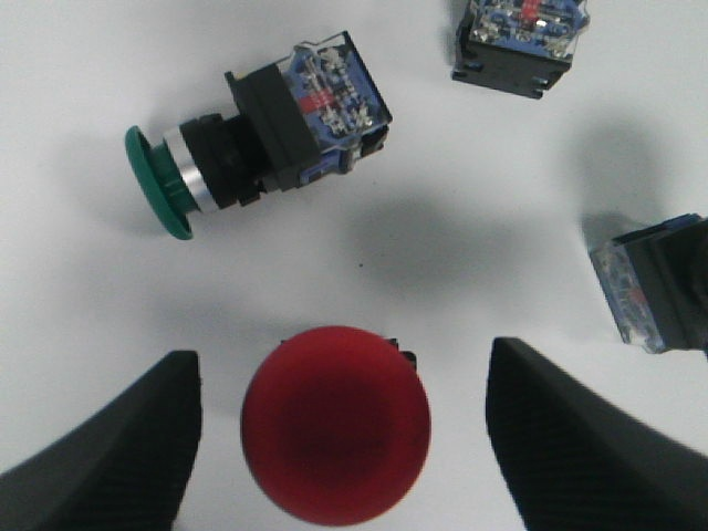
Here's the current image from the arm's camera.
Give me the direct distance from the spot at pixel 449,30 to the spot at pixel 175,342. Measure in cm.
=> I'd say 15.4 centimetres.
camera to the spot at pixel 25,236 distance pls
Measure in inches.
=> About 7.9 inches from the camera.
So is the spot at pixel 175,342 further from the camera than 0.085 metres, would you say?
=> yes
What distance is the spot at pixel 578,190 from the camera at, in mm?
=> 201 millimetres or so.
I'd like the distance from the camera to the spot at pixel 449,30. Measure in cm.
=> Estimated at 20.7 centimetres.
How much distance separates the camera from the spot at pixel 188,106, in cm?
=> Close to 20.5 centimetres.
